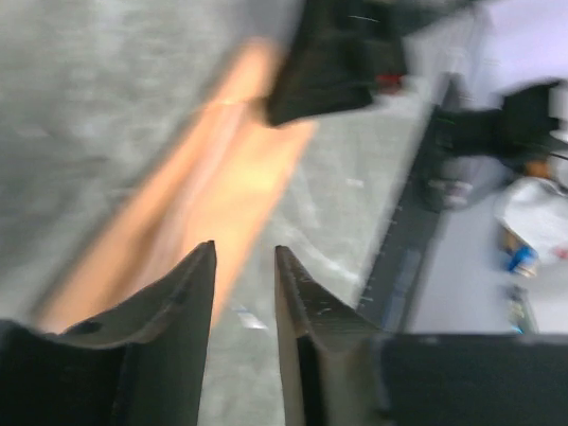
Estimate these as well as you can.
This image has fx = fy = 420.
[INFO] viewer distance to the point at <356, 158> (centimetres): 41.9
[INFO] straight-line distance the point at <141, 51> to the point at <166, 212> (centimetres): 9.6
[INFO] the point at <433, 98> distance from the point at <356, 158> (centimetres): 22.2
[INFO] the point at <433, 98> camera distance (centimetres): 56.8
[INFO] spatial distance the point at <356, 81> to the point at <208, 15> (centimetres): 10.9
